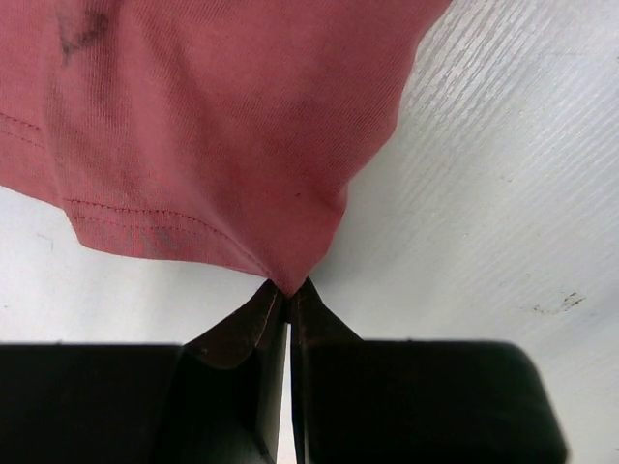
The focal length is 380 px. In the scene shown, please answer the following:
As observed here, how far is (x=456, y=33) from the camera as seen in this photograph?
96 mm

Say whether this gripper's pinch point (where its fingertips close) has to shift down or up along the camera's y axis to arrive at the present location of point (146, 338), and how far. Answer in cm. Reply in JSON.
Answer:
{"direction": "down", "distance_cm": 3.2}

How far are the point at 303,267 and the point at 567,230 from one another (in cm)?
8.9

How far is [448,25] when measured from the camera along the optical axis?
0.10m

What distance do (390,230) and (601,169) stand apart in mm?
65

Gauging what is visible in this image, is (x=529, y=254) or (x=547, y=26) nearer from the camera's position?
(x=547, y=26)

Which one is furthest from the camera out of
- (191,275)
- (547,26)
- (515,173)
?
(191,275)

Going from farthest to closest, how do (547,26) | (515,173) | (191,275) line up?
1. (191,275)
2. (515,173)
3. (547,26)

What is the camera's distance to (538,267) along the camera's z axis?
0.439ft

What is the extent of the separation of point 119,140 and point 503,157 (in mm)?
121

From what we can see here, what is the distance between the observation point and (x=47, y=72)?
0.364ft

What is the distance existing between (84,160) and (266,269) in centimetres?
7.1

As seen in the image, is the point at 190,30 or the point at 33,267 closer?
the point at 190,30

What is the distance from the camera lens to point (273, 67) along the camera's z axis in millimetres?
104

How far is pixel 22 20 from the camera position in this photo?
0.10 metres

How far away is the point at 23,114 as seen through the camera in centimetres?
12.1

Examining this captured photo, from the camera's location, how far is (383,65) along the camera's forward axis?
0.10m

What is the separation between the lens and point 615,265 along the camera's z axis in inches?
5.10

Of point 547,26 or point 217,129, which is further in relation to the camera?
point 217,129

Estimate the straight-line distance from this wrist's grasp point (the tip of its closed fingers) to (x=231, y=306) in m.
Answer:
0.03

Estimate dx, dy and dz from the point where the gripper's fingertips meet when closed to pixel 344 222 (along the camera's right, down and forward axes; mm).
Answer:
(19, -22, -17)

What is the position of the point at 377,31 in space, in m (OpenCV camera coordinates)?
(0.018, -0.052, 0.094)

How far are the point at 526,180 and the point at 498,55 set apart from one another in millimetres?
39

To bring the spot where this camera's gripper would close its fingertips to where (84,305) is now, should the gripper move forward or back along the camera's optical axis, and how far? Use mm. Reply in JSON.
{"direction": "forward", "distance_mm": 25}

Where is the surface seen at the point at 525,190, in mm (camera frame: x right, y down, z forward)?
(69, -15, 118)

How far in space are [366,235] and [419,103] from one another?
0.156 ft

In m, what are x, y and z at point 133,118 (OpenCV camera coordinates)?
(-0.054, -0.038, 0.118)
